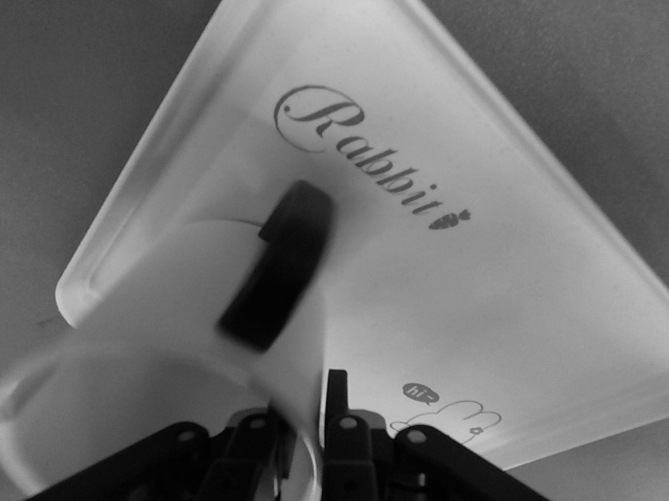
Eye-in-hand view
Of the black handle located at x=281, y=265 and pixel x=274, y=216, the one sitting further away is pixel x=274, y=216.
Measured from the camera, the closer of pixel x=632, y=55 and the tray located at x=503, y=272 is pixel x=632, y=55.
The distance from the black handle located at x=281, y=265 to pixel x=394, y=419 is 189 millimetres.
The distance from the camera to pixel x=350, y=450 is 103 millimetres.
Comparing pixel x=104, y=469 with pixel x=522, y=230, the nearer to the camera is pixel x=104, y=469.
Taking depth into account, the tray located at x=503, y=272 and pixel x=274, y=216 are 106 millimetres apart.
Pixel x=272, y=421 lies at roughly 120 millimetres from the camera.
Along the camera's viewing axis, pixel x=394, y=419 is 273 millimetres out.
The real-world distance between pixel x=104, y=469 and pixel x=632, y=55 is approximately 191 millimetres.
